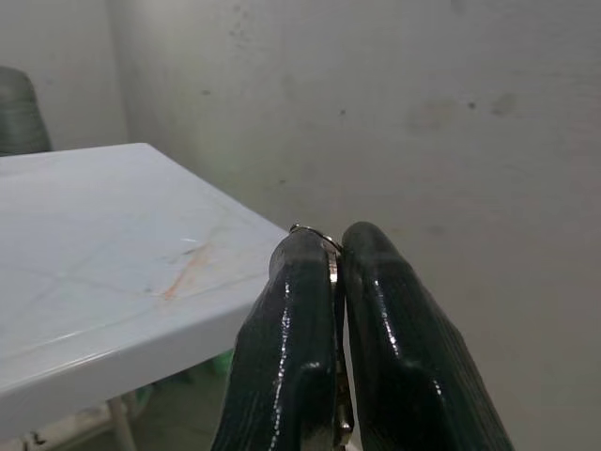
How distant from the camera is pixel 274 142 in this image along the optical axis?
0.877 m

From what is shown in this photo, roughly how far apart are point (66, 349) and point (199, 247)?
177mm

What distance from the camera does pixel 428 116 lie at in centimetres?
54.2

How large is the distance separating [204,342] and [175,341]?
27mm

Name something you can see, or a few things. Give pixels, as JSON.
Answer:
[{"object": "thin metal key ring", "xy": [310, 230]}]

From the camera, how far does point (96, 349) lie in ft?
0.947

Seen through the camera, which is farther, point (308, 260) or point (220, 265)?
point (220, 265)

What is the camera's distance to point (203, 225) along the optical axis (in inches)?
19.54

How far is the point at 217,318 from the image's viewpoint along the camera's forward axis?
33.3cm

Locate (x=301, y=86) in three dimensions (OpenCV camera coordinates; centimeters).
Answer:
(0.3, -28.2, 78.8)

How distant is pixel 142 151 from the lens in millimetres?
865

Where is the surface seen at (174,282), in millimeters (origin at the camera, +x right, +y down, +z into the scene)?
(-124, 58, 374)

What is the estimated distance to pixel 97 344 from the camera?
29.3cm

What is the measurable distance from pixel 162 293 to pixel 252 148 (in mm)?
647

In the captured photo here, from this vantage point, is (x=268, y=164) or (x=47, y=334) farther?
(x=268, y=164)

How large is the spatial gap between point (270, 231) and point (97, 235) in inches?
8.30

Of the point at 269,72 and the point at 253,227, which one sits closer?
the point at 253,227

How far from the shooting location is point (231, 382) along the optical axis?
0.059 m
